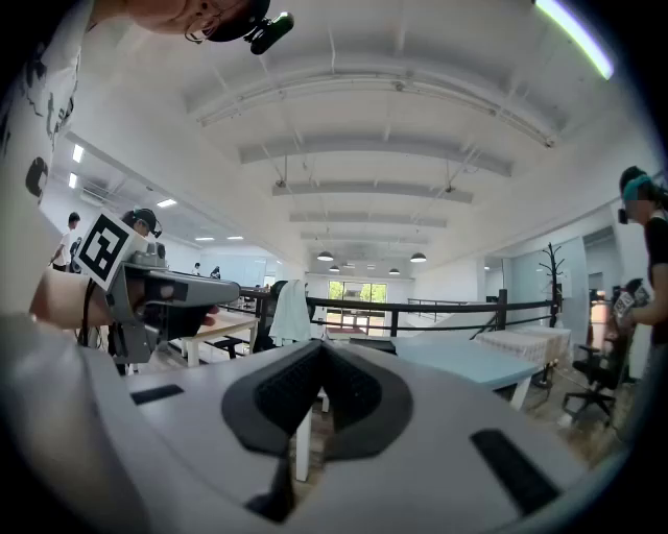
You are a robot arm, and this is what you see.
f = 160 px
1. I wonder if the point at x=410, y=159 is further away from the camera than the point at x=294, y=126. True or false?
true
2. From this vantage point, how far off is the point at x=314, y=159?
2.92 m
3. Which is closer: the point at x=418, y=185, the point at x=246, y=283?
the point at x=418, y=185
4. distance camera the point at x=247, y=170
3.00 m
